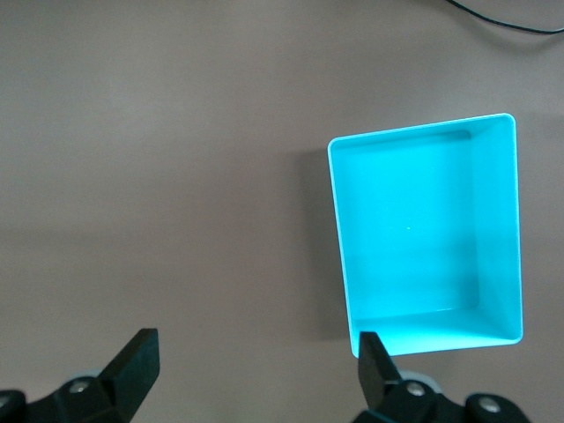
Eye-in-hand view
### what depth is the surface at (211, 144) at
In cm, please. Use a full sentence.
The camera is separated from the surface at (211, 144) by 56.0 cm.

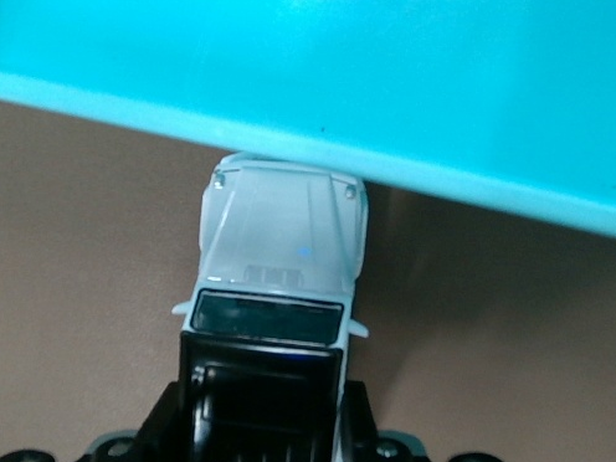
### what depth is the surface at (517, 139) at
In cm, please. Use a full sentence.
The camera is separated from the surface at (517, 139) by 16.5 cm.

